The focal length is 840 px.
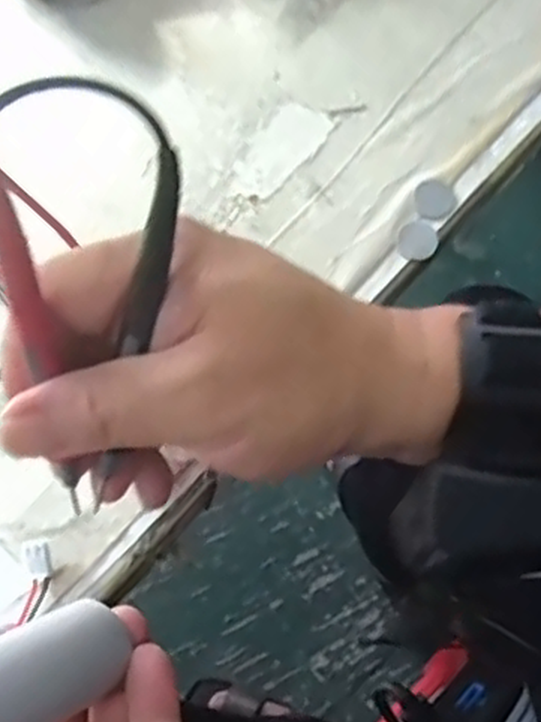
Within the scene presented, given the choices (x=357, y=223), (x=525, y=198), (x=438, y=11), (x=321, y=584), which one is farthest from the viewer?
(x=525, y=198)

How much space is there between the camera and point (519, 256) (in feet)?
4.063

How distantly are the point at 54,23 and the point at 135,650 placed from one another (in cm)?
29.5

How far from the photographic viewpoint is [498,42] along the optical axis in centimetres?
39.9

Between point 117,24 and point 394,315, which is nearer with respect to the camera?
point 394,315

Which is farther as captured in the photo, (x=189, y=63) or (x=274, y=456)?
(x=189, y=63)

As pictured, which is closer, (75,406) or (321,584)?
(75,406)

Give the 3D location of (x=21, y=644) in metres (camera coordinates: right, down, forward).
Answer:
(-0.076, 0.086, 0.249)

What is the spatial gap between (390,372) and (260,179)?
0.491 ft

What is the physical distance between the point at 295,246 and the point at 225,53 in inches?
4.22

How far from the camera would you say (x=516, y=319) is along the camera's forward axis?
0.894 ft

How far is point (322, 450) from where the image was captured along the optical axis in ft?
0.838

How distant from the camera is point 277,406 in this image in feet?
0.812

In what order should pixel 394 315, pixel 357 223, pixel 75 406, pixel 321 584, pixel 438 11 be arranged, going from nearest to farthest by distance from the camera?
1. pixel 75 406
2. pixel 394 315
3. pixel 357 223
4. pixel 438 11
5. pixel 321 584

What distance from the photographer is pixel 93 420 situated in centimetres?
24.6

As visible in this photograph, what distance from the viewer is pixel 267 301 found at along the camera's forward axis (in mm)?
249

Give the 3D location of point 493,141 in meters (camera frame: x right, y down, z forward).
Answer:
(0.098, -0.095, 0.380)

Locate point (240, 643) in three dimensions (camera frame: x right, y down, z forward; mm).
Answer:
(-38, 352, 1018)

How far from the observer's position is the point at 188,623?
1.029m

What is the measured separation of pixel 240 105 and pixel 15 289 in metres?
0.190

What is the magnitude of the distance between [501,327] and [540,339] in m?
0.013

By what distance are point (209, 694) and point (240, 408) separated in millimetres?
672

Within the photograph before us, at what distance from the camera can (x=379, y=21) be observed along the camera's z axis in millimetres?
409
